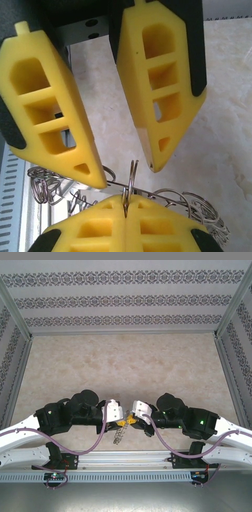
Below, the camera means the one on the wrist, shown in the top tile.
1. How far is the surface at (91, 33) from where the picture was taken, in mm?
approximately 112 millimetres
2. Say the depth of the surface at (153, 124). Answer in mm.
approximately 80 millimetres
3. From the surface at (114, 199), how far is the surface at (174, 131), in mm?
approximately 37 millimetres
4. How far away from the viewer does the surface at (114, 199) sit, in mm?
approximately 84 millimetres
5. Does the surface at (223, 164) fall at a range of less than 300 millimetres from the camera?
no
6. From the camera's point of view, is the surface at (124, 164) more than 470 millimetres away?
no
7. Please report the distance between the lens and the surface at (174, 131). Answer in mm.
approximately 83 millimetres
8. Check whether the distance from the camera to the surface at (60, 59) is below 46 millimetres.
no
